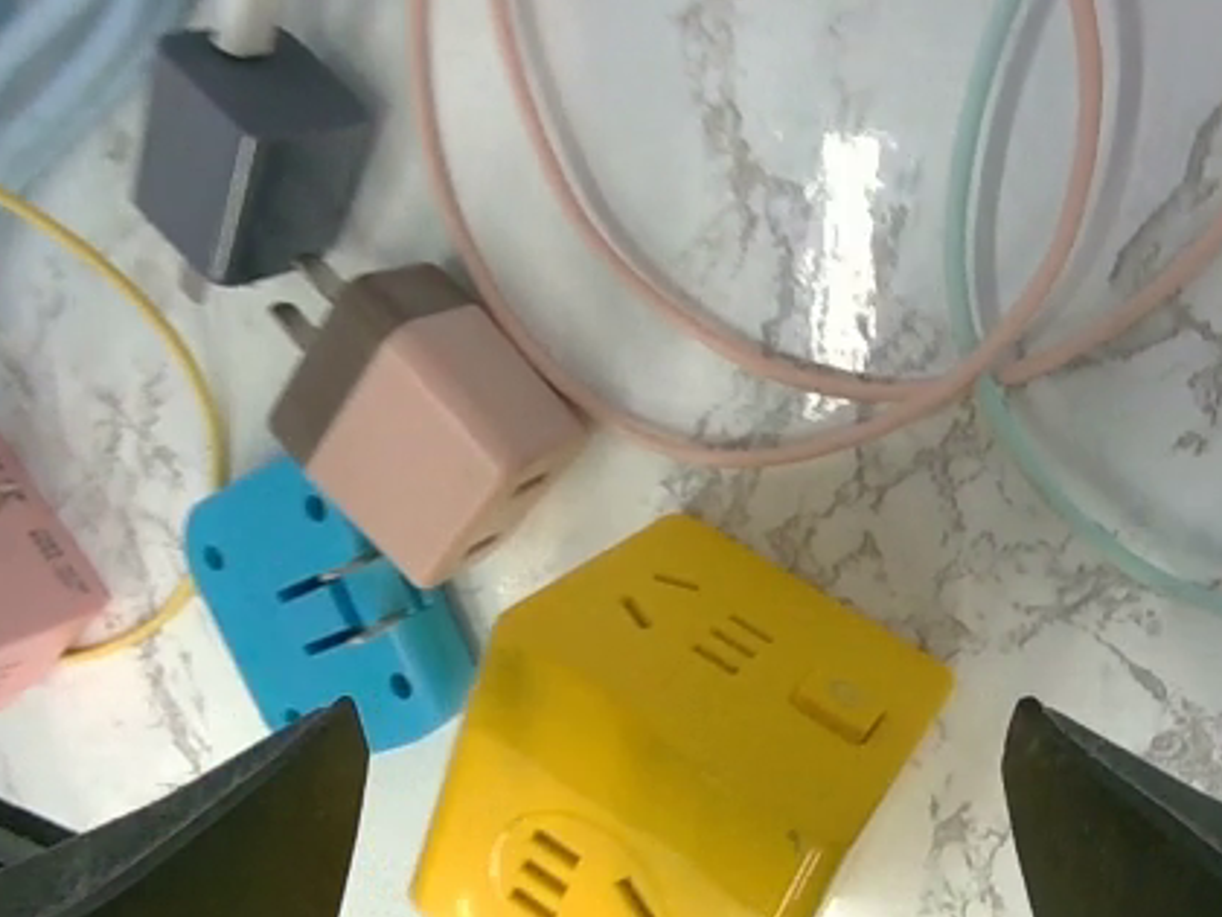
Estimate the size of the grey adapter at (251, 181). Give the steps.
True size ≈ 4.4 cm
Edges: (235, 286), (273, 38)
Size in pixels = √((273 - 235)² + (286 - 38)²) = 251 px
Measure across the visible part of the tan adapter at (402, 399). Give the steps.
True size ≈ 4.4 cm
Edges: (315, 484), (489, 317)
Size in pixels = √((489 - 315)² + (484 - 317)²) = 241 px
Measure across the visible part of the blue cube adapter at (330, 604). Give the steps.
True size ≈ 6.4 cm
Edges: (259, 467), (403, 743)
Size in pixels = √((403 - 259)² + (743 - 467)²) = 311 px
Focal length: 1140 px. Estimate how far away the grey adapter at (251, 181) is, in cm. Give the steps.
Depth = focal length × true size / size in pixels = 1140 × 4.4 / 251 = 20.0 cm
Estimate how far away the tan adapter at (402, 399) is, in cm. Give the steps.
Depth = focal length × true size / size in pixels = 1140 × 4.4 / 241 = 20.8 cm
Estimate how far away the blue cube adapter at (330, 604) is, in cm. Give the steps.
Depth = focal length × true size / size in pixels = 1140 × 6.4 / 311 = 23.5 cm
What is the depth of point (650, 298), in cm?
19.5
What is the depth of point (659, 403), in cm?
20.2
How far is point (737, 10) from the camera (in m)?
0.174
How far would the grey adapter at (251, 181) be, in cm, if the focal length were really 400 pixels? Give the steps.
Depth = focal length × true size / size in pixels = 400 × 4.4 / 251 = 7.0 cm
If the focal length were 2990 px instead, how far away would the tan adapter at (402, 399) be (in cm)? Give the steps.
Depth = focal length × true size / size in pixels = 2990 × 4.4 / 241 = 54.6 cm
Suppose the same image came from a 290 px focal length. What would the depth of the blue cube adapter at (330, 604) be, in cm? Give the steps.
Depth = focal length × true size / size in pixels = 290 × 6.4 / 311 = 6.0 cm
